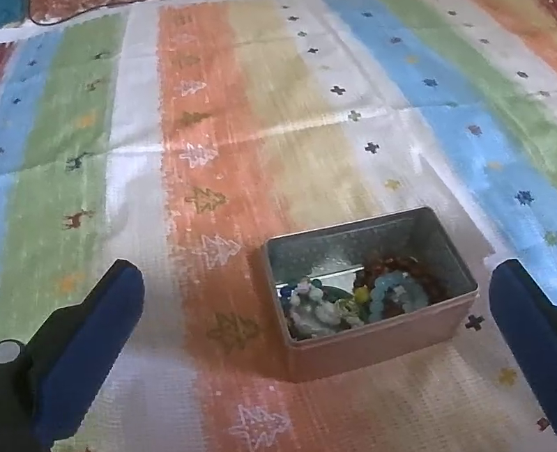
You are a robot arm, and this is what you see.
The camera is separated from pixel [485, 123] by 49.7 centimetres.
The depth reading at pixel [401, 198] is 42.3 centimetres.
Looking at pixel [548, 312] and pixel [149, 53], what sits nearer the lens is pixel [548, 312].
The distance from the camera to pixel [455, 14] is 71.5 centimetres.
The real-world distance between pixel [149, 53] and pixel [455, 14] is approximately 58.4 centimetres.
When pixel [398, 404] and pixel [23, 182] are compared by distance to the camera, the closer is pixel [398, 404].
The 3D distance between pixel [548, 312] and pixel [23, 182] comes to 50.6 centimetres.
